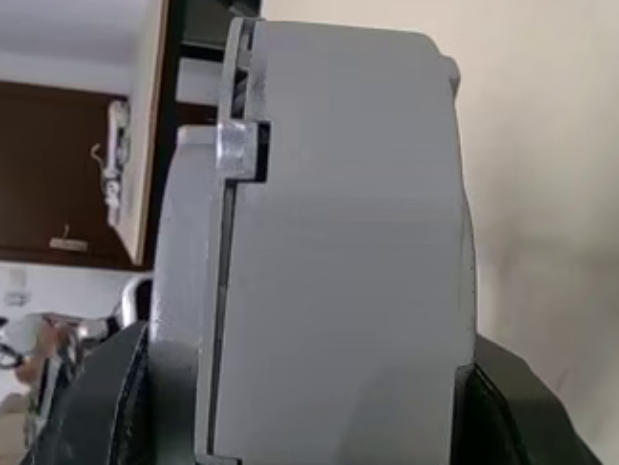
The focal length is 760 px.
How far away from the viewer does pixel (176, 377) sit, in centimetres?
That's 8.0 cm.

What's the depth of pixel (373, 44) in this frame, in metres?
About 0.097 m from the camera.

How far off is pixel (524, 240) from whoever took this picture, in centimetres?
It's about 24.6 cm away.

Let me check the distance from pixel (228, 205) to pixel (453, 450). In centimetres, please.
Estimated: 3.6 cm.

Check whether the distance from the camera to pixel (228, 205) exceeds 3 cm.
Yes.

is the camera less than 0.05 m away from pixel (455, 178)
No.

